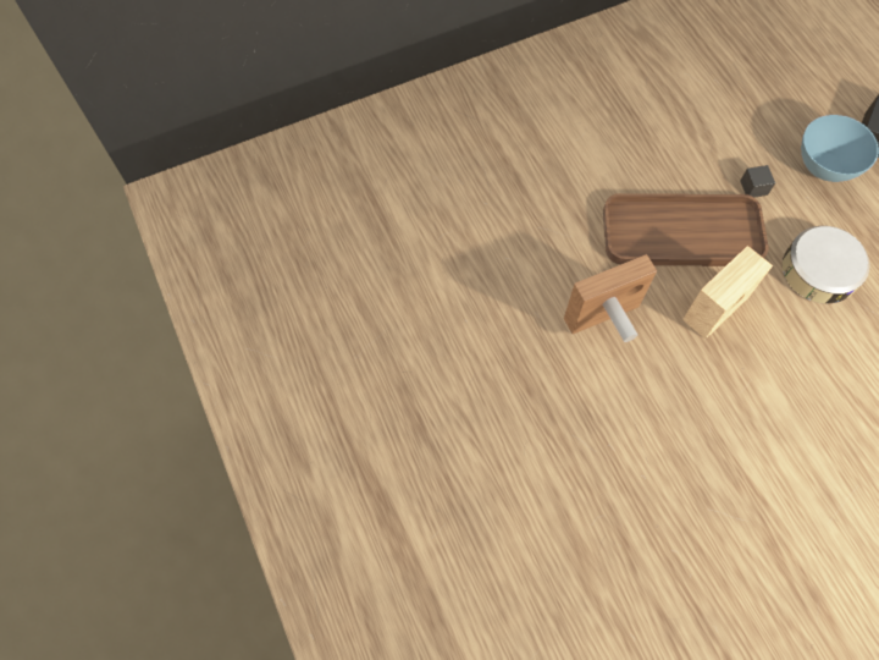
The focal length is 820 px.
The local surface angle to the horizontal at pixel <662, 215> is 0°.
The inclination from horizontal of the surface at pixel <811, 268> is 1°.
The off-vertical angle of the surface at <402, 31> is 0°.
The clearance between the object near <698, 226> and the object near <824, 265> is 0.020 meters.
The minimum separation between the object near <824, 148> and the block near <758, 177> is 0.041 meters.
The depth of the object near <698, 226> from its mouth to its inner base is 0.011 meters.
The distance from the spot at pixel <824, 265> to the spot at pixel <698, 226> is 0.141 meters.
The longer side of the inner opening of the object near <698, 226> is 0.174 meters.
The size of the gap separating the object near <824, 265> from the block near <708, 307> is 0.047 meters.
